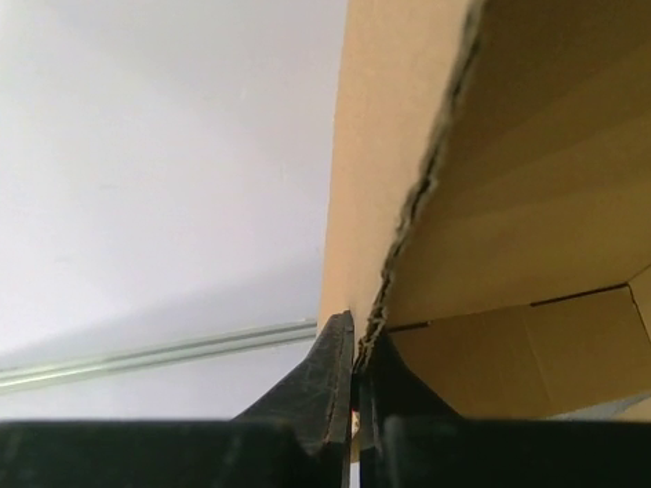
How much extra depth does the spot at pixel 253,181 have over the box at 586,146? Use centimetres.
approx. 58.1cm
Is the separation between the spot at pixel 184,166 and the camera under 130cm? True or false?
true
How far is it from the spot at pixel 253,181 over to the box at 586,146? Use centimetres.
approx. 60.8cm
